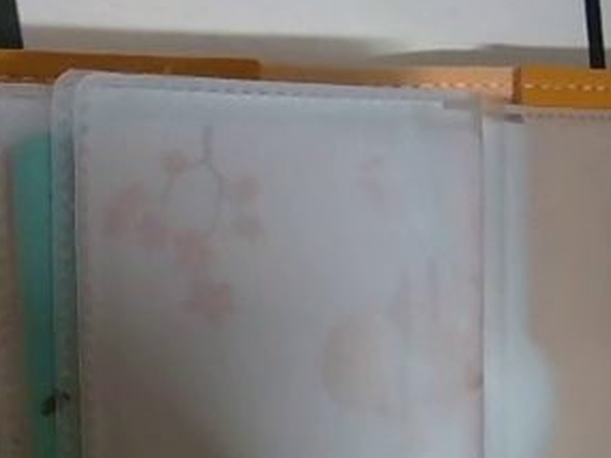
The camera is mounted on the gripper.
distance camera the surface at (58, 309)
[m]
0.087 metres, roughly.
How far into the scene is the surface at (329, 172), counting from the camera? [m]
Depth: 0.103 metres.
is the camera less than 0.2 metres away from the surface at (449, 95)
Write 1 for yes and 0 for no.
1
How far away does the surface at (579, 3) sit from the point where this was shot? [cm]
It's about 14.9 centimetres away.
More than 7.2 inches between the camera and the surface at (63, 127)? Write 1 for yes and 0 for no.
0
